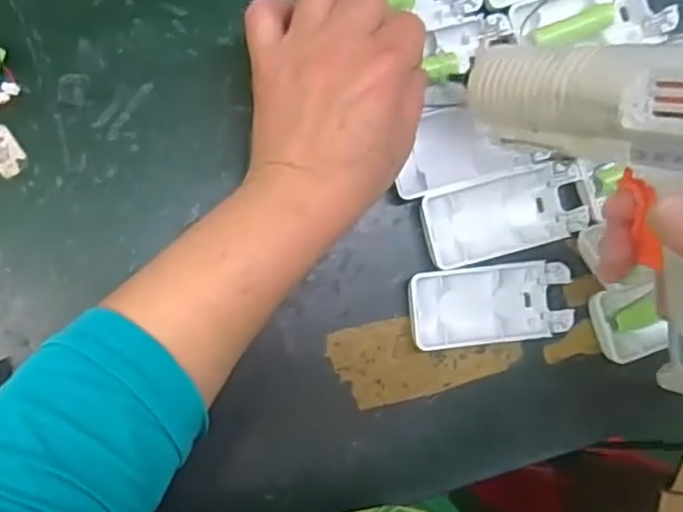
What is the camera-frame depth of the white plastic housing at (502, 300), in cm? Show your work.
Edge pixels: (408, 301), (571, 282)
Real size parallel to the image plane ≈ 9.8 cm
Size in the image = √((571 - 408)² + (301 - 282)²) = 164 px
Focal length ≈ 640 px
Distance = focal length · real size / size in the image = 640 · 9.8 / 164 = 38.2 cm
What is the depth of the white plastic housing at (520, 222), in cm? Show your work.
Edge pixels: (425, 237), (595, 191)
Real size parallel to the image plane ≈ 10.4 cm
Size in the image = √((595 - 425)² + (237 - 191)²) = 176 px
Distance = focal length · real size / size in the image = 640 · 10.4 / 176 = 37.8 cm
